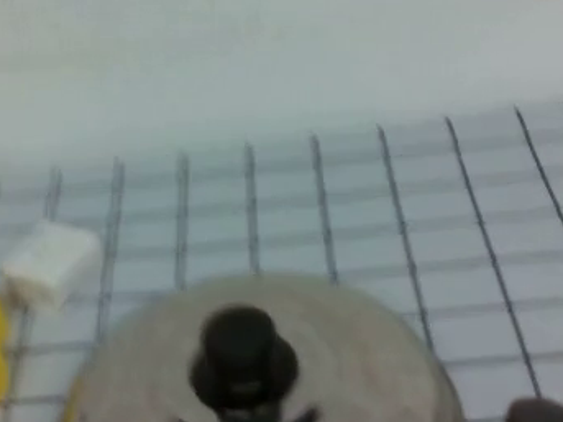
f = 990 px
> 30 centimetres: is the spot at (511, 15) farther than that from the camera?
yes
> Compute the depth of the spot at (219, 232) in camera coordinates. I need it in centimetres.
66.9 centimetres
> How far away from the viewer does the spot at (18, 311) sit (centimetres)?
62.4 centimetres
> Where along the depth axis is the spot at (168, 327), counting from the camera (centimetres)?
56.0 centimetres
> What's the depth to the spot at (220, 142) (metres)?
0.760 metres
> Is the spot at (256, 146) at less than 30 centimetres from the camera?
no
